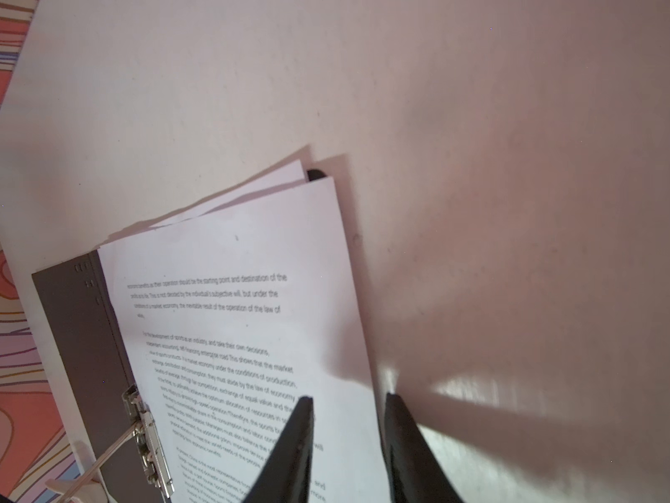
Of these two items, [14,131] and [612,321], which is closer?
[612,321]

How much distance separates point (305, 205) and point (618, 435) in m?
0.102

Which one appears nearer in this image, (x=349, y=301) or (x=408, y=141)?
(x=408, y=141)

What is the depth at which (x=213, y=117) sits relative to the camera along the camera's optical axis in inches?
4.70

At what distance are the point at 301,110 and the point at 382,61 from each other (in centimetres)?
3.0

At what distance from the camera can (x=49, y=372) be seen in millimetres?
508

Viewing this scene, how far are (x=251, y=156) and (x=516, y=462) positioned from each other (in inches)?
5.03

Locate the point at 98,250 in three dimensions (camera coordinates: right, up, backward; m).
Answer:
(-0.179, 0.001, -0.222)

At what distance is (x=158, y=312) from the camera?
19.0 cm

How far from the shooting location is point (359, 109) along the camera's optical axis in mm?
82

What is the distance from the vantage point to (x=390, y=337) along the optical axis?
3.65 inches

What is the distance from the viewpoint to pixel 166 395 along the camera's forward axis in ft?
0.706

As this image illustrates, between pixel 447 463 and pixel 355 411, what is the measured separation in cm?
3.5

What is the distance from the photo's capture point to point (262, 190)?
0.366 feet

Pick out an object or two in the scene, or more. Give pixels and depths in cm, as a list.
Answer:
- metal spine clip (150,439): 24.0 cm
- files (237,331): 14.2 cm

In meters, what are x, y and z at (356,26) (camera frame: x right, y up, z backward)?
(0.006, 0.058, -0.077)

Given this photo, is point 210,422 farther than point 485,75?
Yes

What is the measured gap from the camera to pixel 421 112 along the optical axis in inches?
2.85
